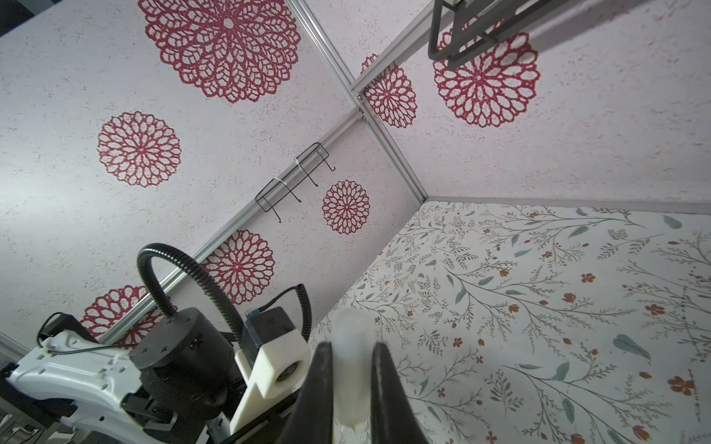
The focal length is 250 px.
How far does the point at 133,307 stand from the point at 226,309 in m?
0.67

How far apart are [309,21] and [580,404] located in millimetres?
936

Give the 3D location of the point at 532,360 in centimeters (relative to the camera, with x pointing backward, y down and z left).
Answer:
(-34.1, 18.4, -24.7)

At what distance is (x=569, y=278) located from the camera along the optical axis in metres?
0.39

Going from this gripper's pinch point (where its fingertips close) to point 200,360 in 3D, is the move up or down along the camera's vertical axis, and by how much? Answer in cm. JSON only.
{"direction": "down", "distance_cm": 6.2}

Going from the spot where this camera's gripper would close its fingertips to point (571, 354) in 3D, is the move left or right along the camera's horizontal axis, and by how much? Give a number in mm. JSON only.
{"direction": "right", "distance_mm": 281}

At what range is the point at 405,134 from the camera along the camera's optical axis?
77.7cm

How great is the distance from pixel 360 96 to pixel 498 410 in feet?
2.56

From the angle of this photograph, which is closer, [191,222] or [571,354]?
[571,354]

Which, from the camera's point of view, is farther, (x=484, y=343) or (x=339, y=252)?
(x=339, y=252)

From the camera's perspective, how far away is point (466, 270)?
1.744ft

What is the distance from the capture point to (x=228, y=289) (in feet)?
2.37

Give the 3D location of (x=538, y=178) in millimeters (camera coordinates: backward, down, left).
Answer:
(-543, -79, -407)

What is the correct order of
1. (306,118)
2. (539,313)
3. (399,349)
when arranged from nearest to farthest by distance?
(539,313) → (399,349) → (306,118)

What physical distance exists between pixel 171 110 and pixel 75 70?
18.7 cm

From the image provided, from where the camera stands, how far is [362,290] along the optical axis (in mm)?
726

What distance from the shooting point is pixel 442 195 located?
2.788 feet

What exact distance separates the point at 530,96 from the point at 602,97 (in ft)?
0.32

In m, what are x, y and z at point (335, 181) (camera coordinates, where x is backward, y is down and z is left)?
(-0.816, -0.110, 0.057)

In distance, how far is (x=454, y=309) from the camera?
48.1 centimetres

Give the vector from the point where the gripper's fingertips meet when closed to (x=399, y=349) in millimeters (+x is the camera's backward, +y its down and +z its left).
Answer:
(-400, 195, -93)

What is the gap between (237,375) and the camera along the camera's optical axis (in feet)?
0.77

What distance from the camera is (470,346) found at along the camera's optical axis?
41.0 cm

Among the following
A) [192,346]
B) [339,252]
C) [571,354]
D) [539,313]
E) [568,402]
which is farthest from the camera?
[339,252]

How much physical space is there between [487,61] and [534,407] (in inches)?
20.25

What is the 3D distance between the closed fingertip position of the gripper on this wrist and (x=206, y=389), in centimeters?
19.3

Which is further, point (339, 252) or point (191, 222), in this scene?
point (339, 252)
